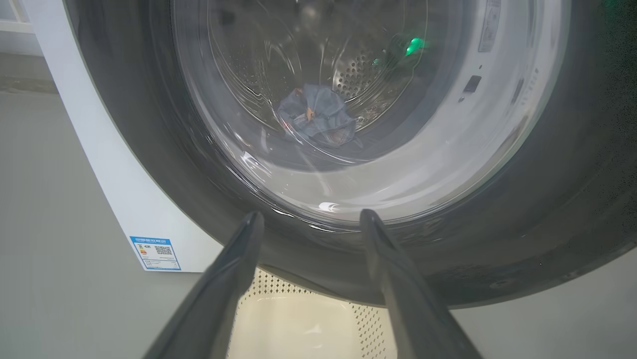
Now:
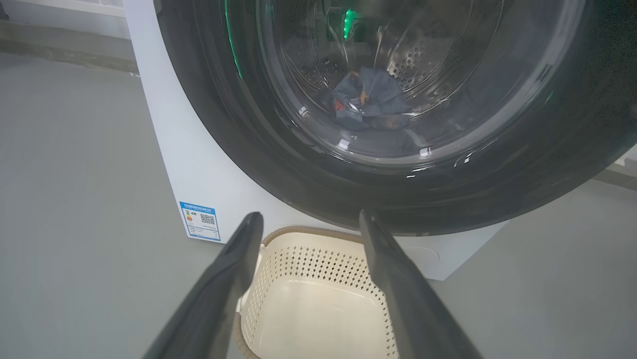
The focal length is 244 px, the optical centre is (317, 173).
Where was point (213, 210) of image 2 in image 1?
[168, 241]
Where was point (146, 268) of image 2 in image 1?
[100, 312]
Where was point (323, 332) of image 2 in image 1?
[298, 345]
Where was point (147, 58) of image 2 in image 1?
[71, 93]
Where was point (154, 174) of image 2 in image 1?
[98, 206]
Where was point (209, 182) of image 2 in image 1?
[160, 213]
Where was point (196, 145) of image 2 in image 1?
[140, 178]
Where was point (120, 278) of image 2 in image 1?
[72, 328]
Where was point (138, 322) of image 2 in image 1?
out of view
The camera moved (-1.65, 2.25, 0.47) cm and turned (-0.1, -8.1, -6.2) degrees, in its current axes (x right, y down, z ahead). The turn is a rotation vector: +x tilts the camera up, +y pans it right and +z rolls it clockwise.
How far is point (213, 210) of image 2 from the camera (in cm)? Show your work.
Match in image 1: (168, 241)
Lens distortion: small
Without the rotation = (168, 241) rotated by (0.1, 8.1, 6.2) degrees = (206, 222)
Disparity in y = 222 − 210 = 12 px
Pixels from centre = 222 − 173 = 49 px
Depth = (focal length × move down − pixels from centre × move ahead) / disparity = (244 × 2.25 − 49 × 0.47) / 12 = (549 − 23.03) / 12 = 525.97 / 12 = 43.8 cm
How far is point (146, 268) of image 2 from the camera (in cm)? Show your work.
Match in image 1: (100, 312)
Lens distortion: too large to triangulate
Depth by eye ≈ 46.4 cm
